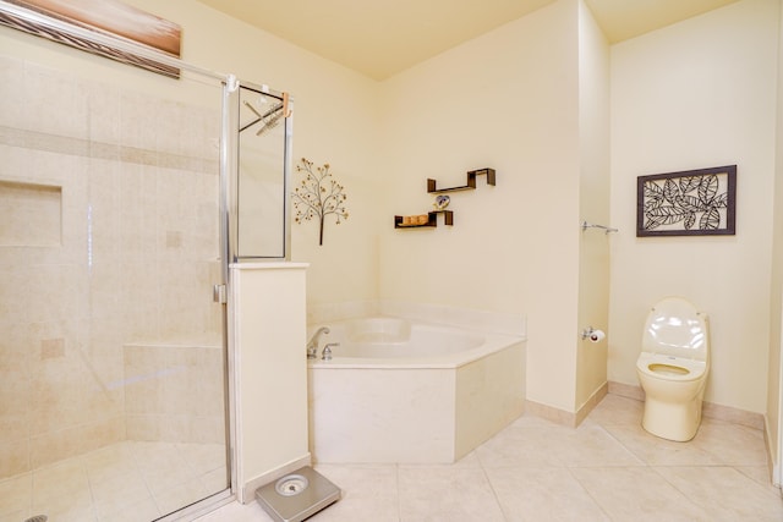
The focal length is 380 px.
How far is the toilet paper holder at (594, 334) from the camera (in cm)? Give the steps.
Edge pixels: (581, 332), (605, 338)
Actual size ~ 15.8 cm
Size in the image = sqrt((605 - 581)**2 + (338 - 332)**2) = 25 px
Distance from the camera = focal length * actual size / size in the image = 380 * 15.8 / 25 = 240.2 cm
